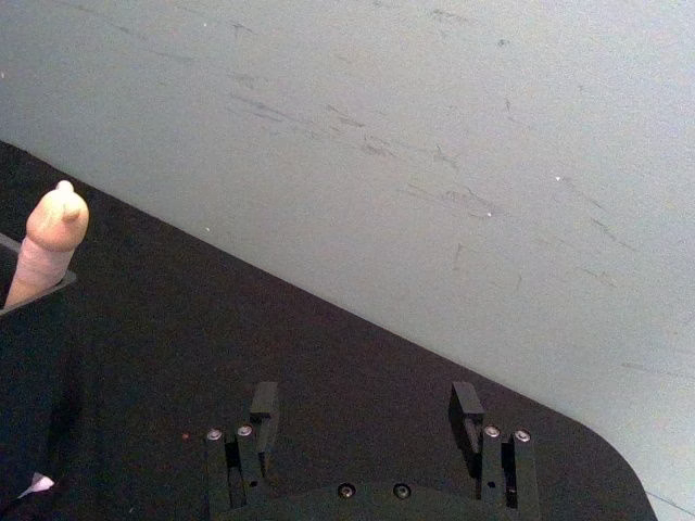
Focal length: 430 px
In this picture, how far from the camera is the holder near 27,358?

Maybe 16 centimeters.

Assess if the spoon handle near 48,244 is at a larger distance from the camera than the surface at 186,484. Write 1 for yes and 0 for no.

0

What's the range from the camera to the surface at 367,286?

Close to 44 centimeters.

For this image, determine the depth of the surface at 299,84.

Its depth is about 39 centimeters.

the surface at 150,187 further than 20 centimeters from cam
Write 1 for yes and 0 for no.

1

I'd like the distance from the camera to the surface at 489,220.

Its depth is about 39 centimeters.

What's the distance from my viewpoint to the surface at 520,297?

It's roughly 40 centimeters from the lens.

